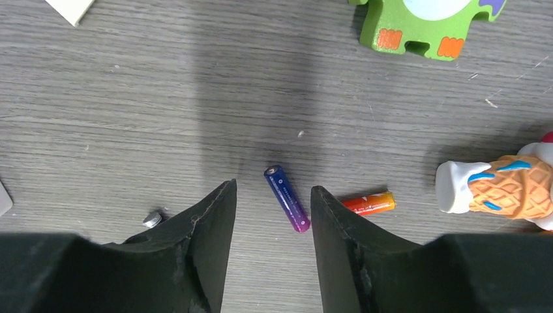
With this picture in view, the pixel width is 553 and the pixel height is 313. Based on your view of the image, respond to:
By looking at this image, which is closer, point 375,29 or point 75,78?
point 375,29

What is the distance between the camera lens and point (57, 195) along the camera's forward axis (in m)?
0.164

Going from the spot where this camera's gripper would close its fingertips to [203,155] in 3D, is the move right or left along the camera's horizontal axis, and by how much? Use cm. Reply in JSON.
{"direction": "left", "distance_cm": 3.7}

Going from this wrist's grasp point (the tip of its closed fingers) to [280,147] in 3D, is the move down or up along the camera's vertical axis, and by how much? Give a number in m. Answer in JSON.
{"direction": "up", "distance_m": 0.022}

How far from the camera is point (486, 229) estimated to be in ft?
0.587

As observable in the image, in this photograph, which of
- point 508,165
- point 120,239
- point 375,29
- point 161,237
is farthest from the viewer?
point 120,239

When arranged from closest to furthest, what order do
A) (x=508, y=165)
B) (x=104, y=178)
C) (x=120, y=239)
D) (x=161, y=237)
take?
(x=161, y=237) < (x=508, y=165) < (x=104, y=178) < (x=120, y=239)

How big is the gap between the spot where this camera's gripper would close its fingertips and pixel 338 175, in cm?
3.9

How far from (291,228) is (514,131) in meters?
0.134

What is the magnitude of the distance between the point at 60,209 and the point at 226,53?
0.140 metres

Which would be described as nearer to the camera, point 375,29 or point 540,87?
point 375,29

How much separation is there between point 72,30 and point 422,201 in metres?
0.201

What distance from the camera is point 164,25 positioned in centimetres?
12.3

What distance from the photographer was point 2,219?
0.563 feet

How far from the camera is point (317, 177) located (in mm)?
160

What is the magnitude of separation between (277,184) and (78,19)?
4.63 inches

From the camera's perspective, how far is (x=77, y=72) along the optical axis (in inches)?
5.19

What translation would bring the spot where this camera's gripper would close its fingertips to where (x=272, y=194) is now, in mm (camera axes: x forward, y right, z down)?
(15, 0, 5)

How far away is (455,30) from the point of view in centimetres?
10.7

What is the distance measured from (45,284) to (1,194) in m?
0.182

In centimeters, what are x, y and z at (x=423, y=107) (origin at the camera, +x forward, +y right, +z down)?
(14.1, 7.3, -2.5)

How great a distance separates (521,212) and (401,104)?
0.248 feet

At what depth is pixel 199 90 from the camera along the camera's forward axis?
0.136 m

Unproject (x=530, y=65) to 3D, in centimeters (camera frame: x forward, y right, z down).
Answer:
(13.2, 11.9, -4.4)

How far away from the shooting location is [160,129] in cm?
14.5

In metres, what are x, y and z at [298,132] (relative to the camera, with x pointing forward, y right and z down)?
(0.147, 0.011, -0.013)

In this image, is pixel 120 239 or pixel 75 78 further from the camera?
pixel 120 239
